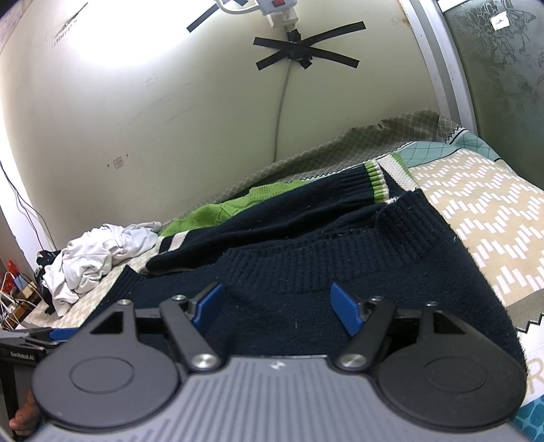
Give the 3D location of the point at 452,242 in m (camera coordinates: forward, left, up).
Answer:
(0.118, -0.096, -0.008)

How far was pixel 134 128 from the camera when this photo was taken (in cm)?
48.9

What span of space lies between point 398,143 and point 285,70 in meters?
0.251

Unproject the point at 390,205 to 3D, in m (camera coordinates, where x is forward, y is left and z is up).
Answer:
(0.157, -0.072, 0.015)

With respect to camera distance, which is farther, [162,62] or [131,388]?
[162,62]

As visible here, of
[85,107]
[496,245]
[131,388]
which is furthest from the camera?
[85,107]

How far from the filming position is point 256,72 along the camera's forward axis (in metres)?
0.420

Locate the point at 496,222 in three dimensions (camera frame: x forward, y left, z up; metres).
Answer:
(0.148, -0.173, 0.005)

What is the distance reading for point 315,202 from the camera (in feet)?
0.820

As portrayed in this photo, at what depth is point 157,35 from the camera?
0.386m

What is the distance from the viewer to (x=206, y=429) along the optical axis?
0.036 metres

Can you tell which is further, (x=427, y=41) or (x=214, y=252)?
(x=427, y=41)

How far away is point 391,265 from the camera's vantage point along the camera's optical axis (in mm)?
138

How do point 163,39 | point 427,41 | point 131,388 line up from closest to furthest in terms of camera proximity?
point 131,388 < point 427,41 < point 163,39

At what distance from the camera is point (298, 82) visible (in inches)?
16.70

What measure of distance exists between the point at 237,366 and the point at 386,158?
11.04 inches

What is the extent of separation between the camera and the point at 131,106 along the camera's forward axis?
0.467m

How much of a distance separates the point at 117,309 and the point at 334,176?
0.230 meters

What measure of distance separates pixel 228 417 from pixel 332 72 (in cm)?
51.0

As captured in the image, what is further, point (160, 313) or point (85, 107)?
point (85, 107)

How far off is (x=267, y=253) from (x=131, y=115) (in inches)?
20.58

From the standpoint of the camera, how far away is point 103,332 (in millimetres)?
67

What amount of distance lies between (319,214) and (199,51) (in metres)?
0.438
